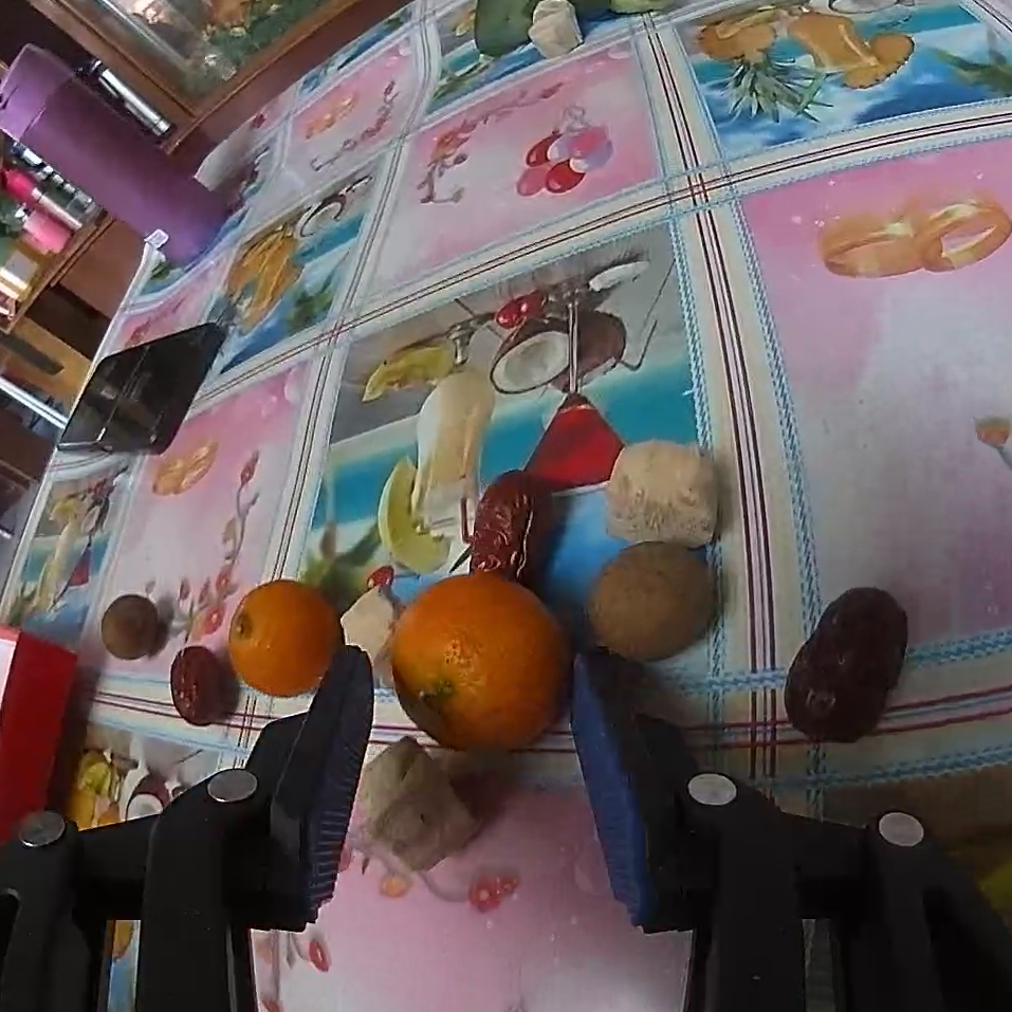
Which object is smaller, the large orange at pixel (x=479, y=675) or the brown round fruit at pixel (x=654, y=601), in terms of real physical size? The brown round fruit
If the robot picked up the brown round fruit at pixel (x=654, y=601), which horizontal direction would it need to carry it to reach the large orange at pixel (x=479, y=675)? Left
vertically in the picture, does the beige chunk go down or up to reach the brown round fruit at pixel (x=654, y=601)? Up
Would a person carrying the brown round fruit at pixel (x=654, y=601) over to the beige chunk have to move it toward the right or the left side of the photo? Left
